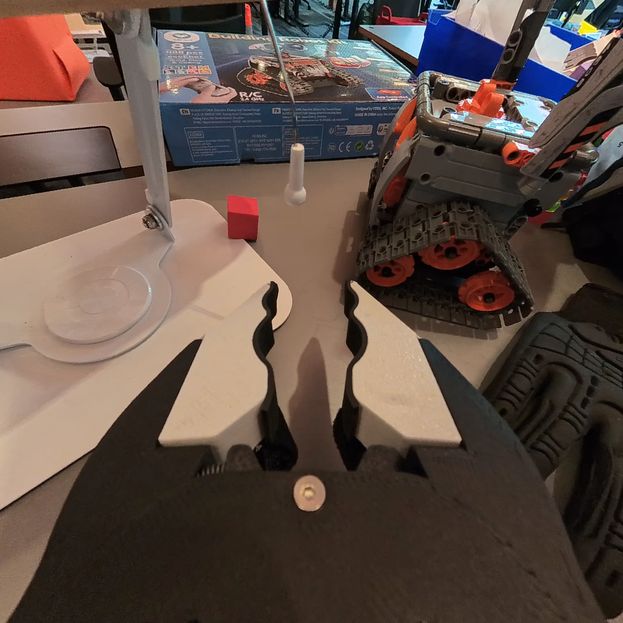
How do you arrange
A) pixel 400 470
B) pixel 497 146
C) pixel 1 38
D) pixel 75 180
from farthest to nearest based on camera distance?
pixel 1 38
pixel 75 180
pixel 497 146
pixel 400 470

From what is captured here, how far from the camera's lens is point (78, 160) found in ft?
0.882

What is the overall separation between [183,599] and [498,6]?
1.707ft

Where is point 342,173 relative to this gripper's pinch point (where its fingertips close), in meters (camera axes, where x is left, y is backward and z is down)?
(-0.036, -0.157, -0.147)

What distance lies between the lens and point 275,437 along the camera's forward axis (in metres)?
0.152

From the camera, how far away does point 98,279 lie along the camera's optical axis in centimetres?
18.5

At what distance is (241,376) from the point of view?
0.257 ft

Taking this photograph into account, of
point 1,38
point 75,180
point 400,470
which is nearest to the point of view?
point 400,470

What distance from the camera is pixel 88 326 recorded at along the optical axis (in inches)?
6.53

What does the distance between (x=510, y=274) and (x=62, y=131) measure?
46.4cm

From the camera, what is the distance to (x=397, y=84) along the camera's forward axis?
31.8 centimetres

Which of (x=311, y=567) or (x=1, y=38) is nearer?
(x=311, y=567)

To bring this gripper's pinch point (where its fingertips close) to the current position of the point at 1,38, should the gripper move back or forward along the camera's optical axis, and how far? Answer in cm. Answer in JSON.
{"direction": "forward", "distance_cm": 74.7}

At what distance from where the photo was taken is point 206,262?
21.2cm

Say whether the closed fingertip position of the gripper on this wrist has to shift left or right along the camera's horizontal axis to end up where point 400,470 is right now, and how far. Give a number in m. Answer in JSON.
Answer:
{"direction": "right", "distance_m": 0.022}

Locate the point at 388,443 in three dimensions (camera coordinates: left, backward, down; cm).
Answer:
(-1.9, -6.4, 3.2)

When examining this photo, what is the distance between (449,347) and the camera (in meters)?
0.199

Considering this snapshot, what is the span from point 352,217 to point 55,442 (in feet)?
0.905

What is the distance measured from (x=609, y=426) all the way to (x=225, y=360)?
0.706ft

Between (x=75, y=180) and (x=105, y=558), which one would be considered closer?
(x=105, y=558)

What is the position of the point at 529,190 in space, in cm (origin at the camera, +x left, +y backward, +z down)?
(-11.3, -13.5, -6.2)

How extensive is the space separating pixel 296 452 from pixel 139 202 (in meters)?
0.256

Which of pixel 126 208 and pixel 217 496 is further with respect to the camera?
pixel 126 208

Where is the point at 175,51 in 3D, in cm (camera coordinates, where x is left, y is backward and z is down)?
(15.9, -30.4, -30.3)

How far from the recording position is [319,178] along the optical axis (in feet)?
0.982

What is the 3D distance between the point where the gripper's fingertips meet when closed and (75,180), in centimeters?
28.5

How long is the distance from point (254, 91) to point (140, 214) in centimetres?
17.3
